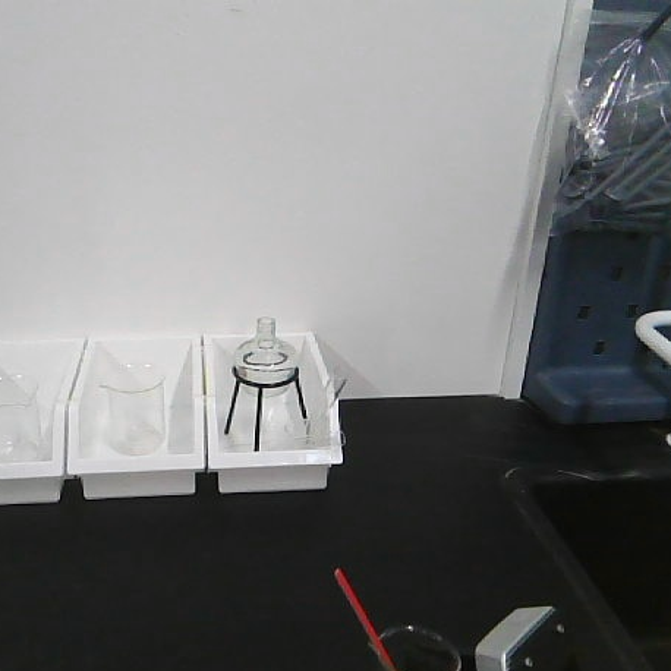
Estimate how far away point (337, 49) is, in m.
0.87
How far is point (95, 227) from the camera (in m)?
0.93
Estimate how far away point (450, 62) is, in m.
0.89
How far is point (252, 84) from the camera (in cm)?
87.5
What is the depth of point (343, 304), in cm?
99.7
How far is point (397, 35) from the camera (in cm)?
87.1
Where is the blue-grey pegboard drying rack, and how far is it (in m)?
(588, 364), 1.046 m
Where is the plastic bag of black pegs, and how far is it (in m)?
(639, 91), 0.869 m
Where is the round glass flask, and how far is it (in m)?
(258, 359), 0.888 m
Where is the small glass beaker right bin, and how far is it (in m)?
(324, 410), 0.838 m
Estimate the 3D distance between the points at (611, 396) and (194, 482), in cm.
58.4
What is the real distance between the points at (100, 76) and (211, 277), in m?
0.28
